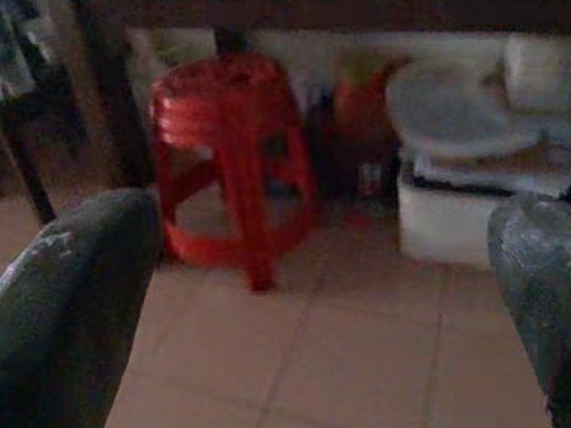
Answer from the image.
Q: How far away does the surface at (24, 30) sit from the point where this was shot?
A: 1.322m.
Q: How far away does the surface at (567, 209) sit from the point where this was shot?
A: 0.089m.
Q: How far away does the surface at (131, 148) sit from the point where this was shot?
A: 1.126m.
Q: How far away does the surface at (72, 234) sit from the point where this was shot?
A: 0.076m.
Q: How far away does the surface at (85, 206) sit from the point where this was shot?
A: 0.087m.
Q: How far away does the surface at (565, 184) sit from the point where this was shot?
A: 1.021m.
